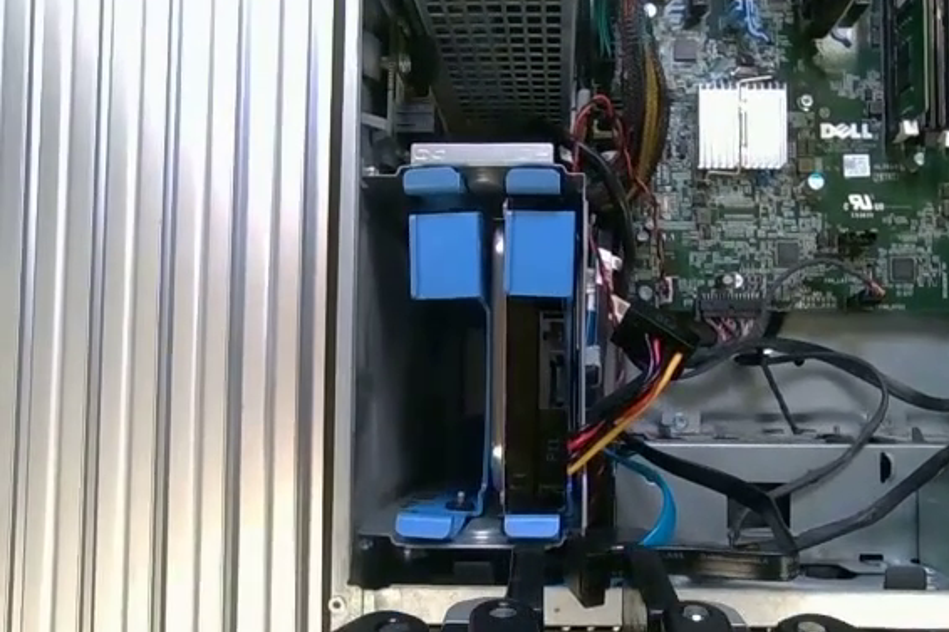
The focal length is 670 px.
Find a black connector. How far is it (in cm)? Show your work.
Pixel: (643, 321)
Opposite edges: (617, 325), (692, 350)
Apparent span = sqrt((692 - 617)^2 + (350 - 325)^2) = 79 px
Actual span: about 2.4 cm
Depth = focal length * actual span / apparent span = 670 * 2.4 / 79 = 20.4 cm
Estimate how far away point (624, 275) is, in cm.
29.6
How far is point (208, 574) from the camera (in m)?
0.36
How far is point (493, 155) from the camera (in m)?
0.20
